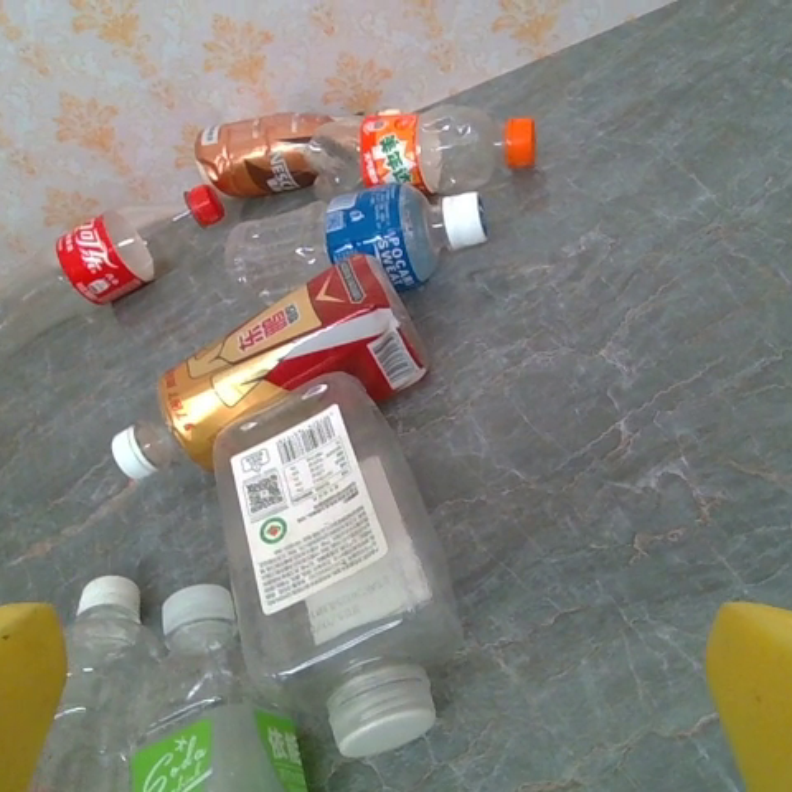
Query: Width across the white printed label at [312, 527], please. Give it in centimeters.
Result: about 5.9 centimeters
